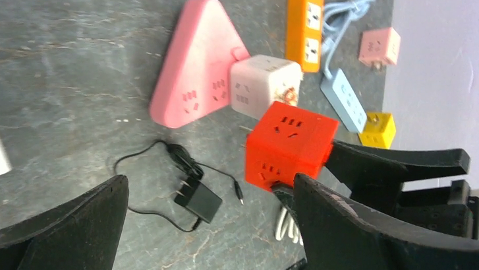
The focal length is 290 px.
If this photo were rotated 90 degrees clockwise, would the pink triangular power strip at <192, 90> end up above or below the orange power strip at <300, 35>? Above.
To make space for a caption beside the white charger at <265, 76>, away from the pink triangular power strip at <192, 90>, should the image be padded on the right or left edge? Right.
Considering only the white charger at <265, 76> and the orange power strip at <300, 35>, is the orange power strip at <300, 35> in the background or the foreground? The background.
If a second camera were placed far out along the first camera's view direction, facing back at it, which object would it see as more distant, the orange power strip at <300, 35> or the white charger at <265, 76>? The white charger.
